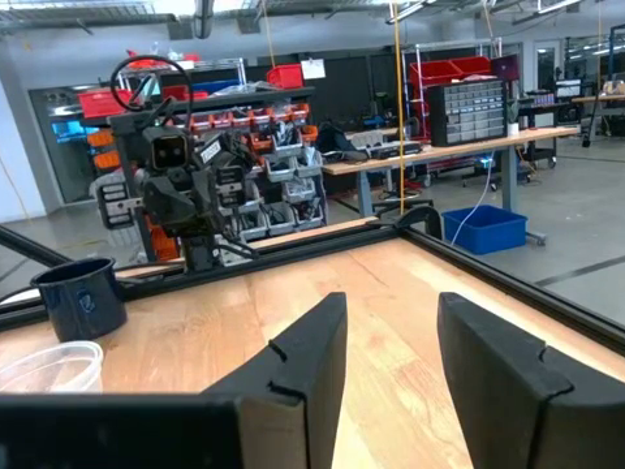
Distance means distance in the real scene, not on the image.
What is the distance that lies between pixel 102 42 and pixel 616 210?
19.184 ft

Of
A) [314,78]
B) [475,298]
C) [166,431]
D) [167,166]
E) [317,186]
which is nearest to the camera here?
[166,431]

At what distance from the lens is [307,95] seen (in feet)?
8.121

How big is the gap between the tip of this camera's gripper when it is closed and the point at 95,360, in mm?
398

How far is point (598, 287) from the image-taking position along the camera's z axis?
223.4 cm

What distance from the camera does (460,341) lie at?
0.086 meters

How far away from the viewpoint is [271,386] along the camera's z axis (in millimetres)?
61

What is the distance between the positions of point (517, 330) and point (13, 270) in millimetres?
4642

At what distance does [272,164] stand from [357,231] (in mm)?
1630

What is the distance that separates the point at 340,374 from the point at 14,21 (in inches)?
249.12

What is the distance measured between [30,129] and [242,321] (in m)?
5.863

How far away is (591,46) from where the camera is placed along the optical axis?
5.200m

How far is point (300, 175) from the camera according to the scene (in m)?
2.373

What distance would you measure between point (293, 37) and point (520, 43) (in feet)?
9.462

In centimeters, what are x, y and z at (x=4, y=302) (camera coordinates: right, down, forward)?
(-51.0, 11.4, 74.5)

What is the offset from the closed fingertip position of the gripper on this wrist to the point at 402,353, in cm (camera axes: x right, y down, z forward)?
(7.5, 10.4, 32.5)

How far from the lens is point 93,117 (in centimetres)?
245.7

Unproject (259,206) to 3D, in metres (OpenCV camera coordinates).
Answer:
(-0.286, -0.154, 2.386)

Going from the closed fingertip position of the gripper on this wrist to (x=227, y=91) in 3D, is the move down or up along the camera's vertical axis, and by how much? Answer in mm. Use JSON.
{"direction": "up", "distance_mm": 789}

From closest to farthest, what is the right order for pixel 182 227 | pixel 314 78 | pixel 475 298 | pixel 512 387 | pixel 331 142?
1. pixel 512 387
2. pixel 475 298
3. pixel 182 227
4. pixel 331 142
5. pixel 314 78

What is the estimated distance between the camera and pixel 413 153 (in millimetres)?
2643

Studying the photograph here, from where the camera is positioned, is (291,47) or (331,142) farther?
(291,47)

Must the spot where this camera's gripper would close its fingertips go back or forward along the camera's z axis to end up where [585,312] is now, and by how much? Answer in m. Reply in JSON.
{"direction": "forward", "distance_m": 0.309}

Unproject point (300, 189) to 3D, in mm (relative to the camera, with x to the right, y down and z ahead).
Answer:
(-64, -256, 2440)

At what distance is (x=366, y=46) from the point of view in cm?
527.2

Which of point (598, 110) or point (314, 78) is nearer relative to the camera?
point (314, 78)

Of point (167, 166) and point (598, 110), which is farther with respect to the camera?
point (598, 110)
